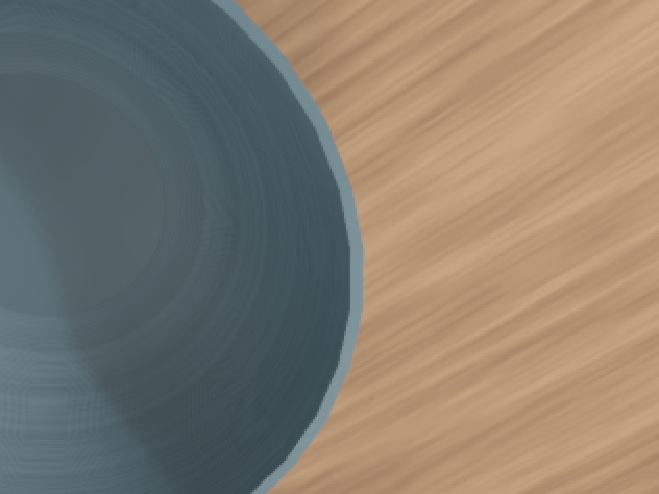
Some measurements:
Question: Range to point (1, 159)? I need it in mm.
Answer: 243mm

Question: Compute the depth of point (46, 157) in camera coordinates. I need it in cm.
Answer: 24.3cm

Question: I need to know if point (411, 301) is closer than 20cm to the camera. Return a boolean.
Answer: false

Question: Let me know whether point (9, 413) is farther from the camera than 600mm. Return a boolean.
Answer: false

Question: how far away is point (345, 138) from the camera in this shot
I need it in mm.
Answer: 250mm

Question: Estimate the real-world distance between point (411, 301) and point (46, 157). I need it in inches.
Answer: 4.8in

